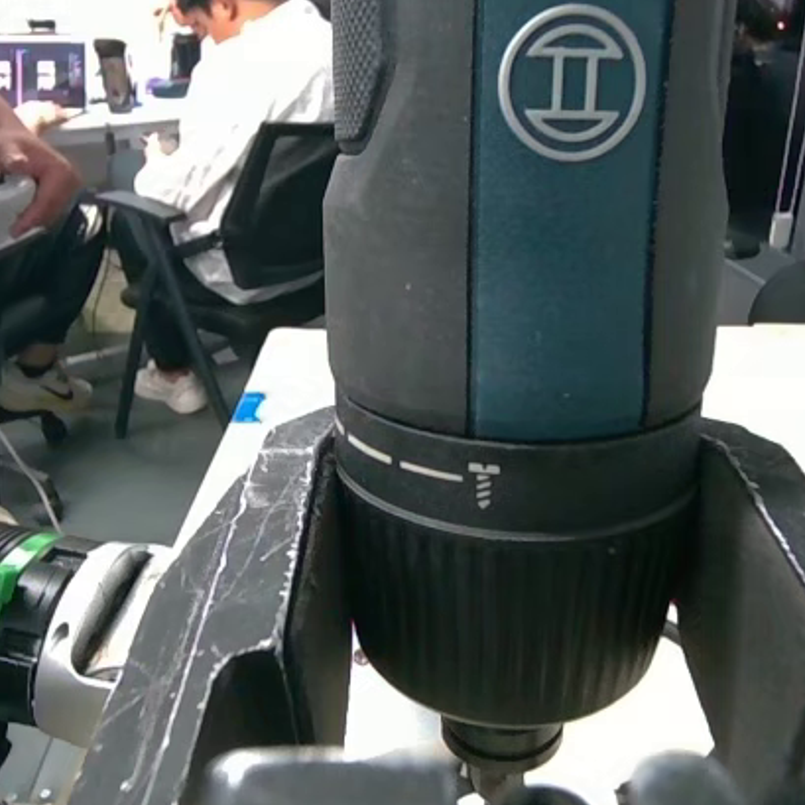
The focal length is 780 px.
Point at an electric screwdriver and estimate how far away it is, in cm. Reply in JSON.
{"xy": [524, 217], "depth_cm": 6.6}
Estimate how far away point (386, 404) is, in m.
0.072
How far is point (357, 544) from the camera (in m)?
0.080
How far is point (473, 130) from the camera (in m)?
0.065
